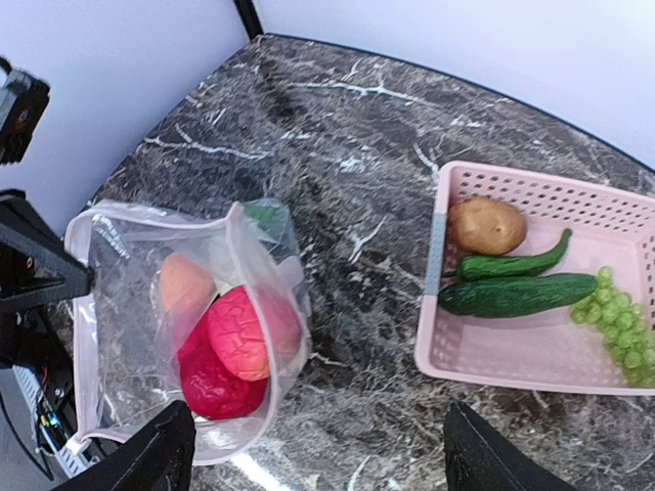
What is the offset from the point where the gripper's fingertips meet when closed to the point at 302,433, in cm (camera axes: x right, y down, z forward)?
(-1.6, 13.6, 22.5)

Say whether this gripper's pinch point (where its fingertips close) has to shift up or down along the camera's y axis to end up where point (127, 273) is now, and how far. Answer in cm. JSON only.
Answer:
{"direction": "up", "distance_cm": 3.5}

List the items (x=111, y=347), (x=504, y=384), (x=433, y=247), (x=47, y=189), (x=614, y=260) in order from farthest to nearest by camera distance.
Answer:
(x=47, y=189) > (x=614, y=260) > (x=433, y=247) > (x=504, y=384) > (x=111, y=347)

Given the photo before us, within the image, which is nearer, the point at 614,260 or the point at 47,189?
the point at 614,260

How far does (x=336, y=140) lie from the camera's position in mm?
480

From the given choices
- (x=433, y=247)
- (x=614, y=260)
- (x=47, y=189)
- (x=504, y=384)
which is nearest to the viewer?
(x=504, y=384)

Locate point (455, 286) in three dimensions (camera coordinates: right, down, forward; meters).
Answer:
(0.134, 0.039, 0.322)

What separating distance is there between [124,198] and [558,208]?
62.7cm

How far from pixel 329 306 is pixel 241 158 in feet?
0.88

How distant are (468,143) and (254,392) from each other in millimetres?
404

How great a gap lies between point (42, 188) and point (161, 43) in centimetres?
35.0

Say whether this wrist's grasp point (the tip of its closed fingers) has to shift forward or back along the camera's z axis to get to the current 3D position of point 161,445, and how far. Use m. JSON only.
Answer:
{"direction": "back", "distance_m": 0.023}

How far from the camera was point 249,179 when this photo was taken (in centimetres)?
48.0

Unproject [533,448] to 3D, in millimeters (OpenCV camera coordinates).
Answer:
(213, 200, 262)

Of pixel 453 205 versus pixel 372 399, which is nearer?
pixel 372 399

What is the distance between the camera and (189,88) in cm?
64.8

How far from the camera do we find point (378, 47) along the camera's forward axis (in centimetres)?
57.2

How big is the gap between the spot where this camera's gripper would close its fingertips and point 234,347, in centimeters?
13.7

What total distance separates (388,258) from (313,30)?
51.8 centimetres

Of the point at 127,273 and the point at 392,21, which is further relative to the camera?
the point at 392,21

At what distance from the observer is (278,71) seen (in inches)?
23.25

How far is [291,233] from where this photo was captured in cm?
42.3

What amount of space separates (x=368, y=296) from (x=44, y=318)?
1.690 feet

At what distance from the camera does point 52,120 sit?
0.45 m

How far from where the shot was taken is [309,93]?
54.2 centimetres

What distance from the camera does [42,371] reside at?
1.286 feet

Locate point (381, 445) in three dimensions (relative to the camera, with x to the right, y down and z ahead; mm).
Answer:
(61, 193, 299)
